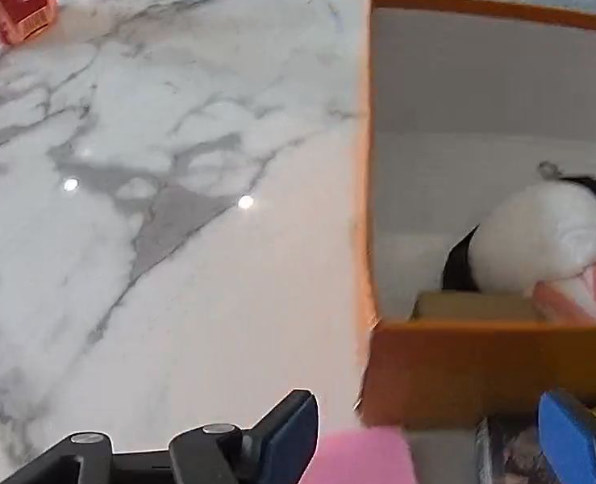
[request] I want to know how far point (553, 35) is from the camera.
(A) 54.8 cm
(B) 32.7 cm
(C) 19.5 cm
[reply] B
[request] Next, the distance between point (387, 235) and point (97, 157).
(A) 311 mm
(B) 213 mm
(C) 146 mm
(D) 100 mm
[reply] B
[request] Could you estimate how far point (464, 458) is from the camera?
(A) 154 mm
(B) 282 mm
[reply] B
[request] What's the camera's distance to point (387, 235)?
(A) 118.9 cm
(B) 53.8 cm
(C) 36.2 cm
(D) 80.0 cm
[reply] C
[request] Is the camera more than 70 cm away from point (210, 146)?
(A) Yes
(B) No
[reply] B
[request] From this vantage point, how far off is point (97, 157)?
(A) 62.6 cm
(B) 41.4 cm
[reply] B
